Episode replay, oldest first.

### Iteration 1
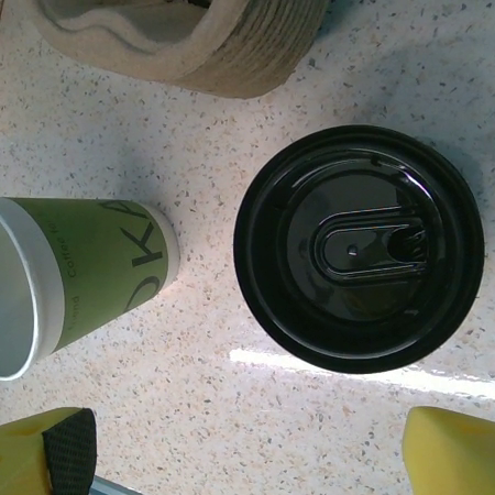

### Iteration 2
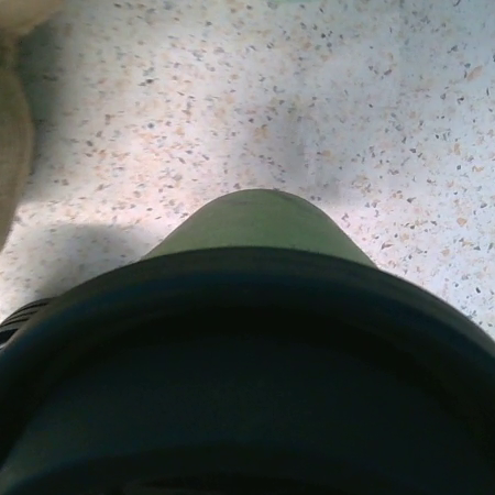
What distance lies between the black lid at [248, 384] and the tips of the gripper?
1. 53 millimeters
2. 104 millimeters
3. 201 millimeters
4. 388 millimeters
1.

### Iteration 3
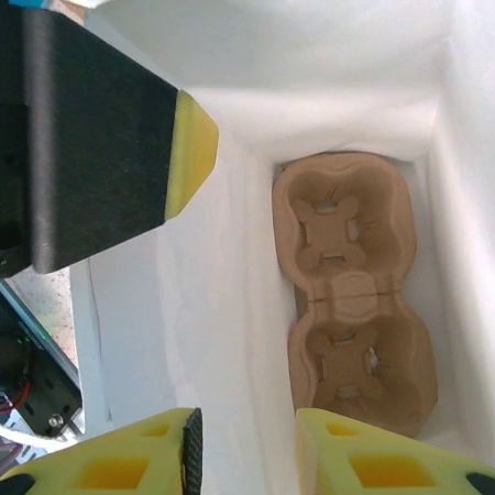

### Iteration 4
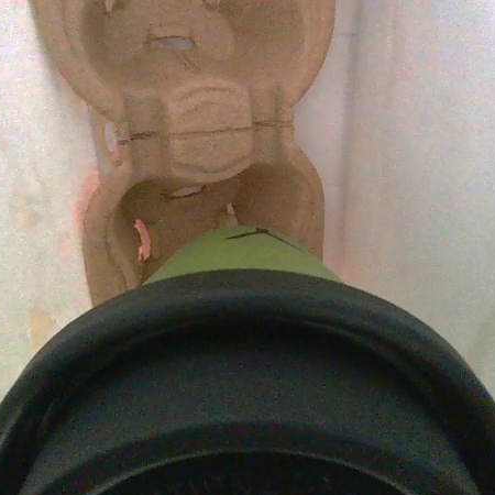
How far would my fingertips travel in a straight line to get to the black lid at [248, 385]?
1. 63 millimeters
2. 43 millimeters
2.
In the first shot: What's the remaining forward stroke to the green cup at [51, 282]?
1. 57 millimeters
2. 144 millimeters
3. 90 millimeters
3.
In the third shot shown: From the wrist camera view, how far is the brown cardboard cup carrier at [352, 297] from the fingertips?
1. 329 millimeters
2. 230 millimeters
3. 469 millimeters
2.
